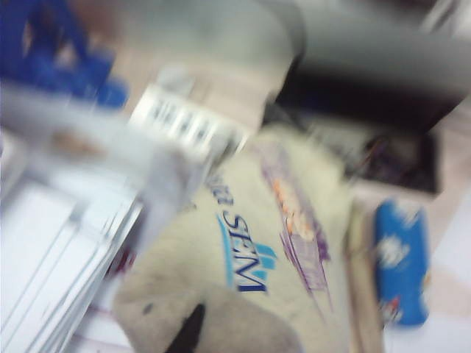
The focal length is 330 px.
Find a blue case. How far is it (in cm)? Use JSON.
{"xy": [402, 279], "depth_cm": 40.4}
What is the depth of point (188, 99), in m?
0.50
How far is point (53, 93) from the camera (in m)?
0.47
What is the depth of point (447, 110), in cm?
47.4
